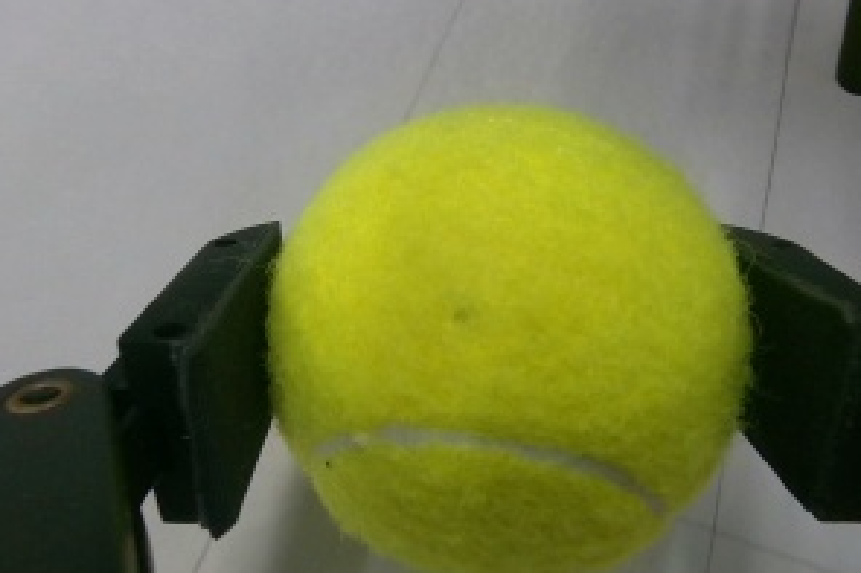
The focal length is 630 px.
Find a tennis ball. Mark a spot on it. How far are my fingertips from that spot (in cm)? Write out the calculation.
Where the fingertips would meet: pixel (481, 295), depth ≈ 10.8 cm
Tennis ball: pixel (507, 330), depth ≈ 5.8 cm
Forward = object depth - fingertip depth = 5.8 - 10.8 = -5.0 cm
Right of the fingertips ≈ 0.0 cm
Down from the fingertips ≈ 0.5 cm
Straight-line distance = √(forward² + right² + down²) = √((-5.0)² + 0.0² + 0.5²) = 5.0 cm
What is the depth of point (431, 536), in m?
0.064
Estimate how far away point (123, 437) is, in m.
0.069
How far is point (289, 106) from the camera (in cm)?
15.9
